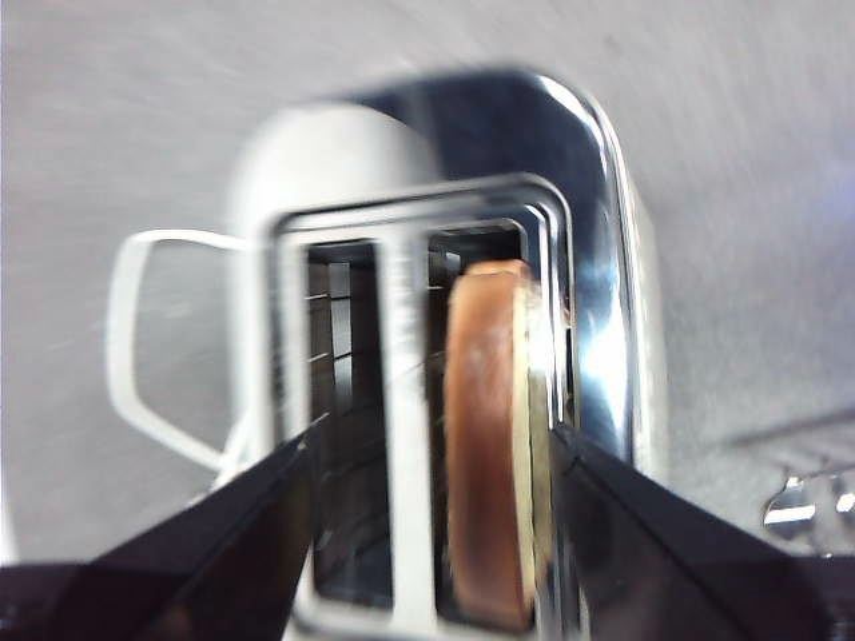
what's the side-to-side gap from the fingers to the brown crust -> 1.1 centimetres to the right
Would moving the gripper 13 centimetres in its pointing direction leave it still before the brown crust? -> no
